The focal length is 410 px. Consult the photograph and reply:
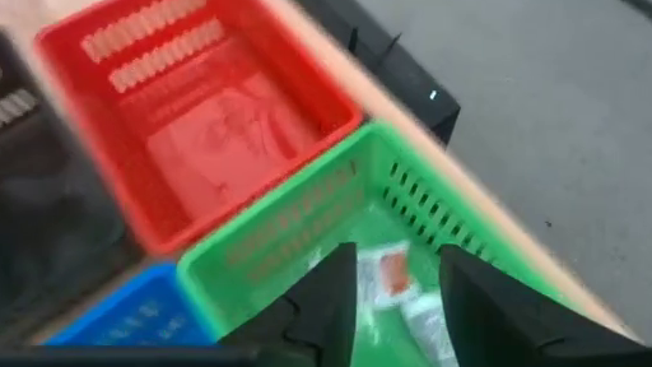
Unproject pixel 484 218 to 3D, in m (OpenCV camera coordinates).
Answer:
(0.069, 0.015, 0.174)

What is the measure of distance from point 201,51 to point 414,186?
0.589 feet

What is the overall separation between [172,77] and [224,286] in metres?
0.160

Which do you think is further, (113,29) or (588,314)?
(113,29)

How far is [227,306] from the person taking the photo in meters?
0.195

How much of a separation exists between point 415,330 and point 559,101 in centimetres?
125.0

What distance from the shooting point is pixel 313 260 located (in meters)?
0.226

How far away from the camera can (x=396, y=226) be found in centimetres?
22.8

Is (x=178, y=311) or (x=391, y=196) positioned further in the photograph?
(x=391, y=196)

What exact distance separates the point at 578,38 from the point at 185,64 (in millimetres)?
1427

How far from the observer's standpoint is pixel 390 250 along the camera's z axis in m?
0.219

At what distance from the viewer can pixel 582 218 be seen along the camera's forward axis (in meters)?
1.047

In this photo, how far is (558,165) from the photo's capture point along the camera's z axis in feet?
3.672

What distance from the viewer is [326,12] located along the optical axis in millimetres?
696

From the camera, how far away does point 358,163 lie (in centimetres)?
20.3

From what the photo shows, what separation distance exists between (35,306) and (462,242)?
0.193 meters

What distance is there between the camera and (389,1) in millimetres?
1441

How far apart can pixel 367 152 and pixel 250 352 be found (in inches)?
6.69

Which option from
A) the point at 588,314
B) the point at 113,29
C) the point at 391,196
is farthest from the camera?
the point at 113,29

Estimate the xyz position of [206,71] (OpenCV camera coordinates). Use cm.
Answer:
(-7.9, -7.5, 28.7)

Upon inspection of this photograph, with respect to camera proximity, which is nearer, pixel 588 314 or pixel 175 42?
pixel 588 314

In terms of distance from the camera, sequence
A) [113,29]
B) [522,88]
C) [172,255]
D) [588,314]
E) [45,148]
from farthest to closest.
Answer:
[522,88]
[45,148]
[113,29]
[172,255]
[588,314]

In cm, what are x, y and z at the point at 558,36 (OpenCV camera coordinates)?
(76.9, -48.7, 131.1)
